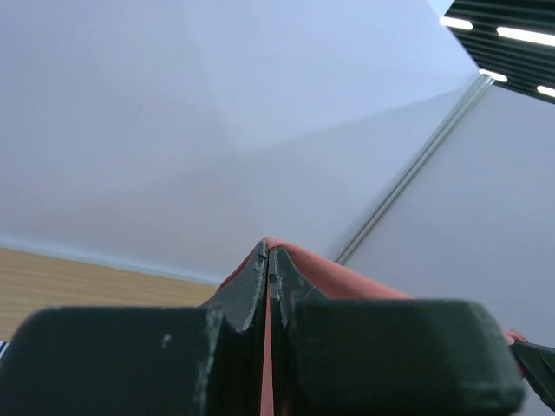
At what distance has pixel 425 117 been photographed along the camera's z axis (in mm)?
1013

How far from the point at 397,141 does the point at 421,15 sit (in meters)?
0.337

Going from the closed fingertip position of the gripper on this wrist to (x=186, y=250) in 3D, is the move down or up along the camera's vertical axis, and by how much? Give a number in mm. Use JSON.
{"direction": "down", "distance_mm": 93}

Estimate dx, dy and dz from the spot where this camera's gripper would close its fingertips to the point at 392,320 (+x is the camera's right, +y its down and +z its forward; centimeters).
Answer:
(1.4, -0.8, -11.7)

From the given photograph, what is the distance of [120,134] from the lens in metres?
0.699

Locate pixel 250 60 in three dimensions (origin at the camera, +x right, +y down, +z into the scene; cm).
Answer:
(-6.0, -31.9, 72.1)

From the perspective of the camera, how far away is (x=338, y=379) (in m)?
0.029

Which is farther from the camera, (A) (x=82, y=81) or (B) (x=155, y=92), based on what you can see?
(B) (x=155, y=92)

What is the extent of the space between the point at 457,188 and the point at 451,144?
14.6 centimetres

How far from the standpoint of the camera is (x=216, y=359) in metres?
0.034

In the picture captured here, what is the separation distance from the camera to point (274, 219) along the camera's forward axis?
39.27 inches

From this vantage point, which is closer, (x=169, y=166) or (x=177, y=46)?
(x=177, y=46)

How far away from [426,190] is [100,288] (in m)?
0.939

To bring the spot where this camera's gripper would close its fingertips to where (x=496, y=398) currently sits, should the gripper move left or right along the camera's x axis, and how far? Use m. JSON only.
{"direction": "right", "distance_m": 0.022}

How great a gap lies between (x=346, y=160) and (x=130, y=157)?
0.575 m

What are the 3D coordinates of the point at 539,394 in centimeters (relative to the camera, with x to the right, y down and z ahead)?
(31.2, 22.1, 40.3)

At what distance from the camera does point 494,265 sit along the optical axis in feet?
2.804

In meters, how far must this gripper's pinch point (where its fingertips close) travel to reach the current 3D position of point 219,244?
0.834

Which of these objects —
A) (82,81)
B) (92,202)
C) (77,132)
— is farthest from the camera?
(92,202)

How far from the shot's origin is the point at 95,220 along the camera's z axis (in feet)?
2.551

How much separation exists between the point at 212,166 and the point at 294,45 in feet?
1.086

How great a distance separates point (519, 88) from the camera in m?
0.940

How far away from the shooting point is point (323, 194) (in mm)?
1021

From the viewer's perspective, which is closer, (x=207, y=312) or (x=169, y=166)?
(x=207, y=312)

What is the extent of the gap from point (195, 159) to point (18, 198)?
1.202 feet

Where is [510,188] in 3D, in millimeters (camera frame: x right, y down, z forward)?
(603, -56, 876)

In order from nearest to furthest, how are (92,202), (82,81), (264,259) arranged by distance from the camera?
(264,259), (82,81), (92,202)
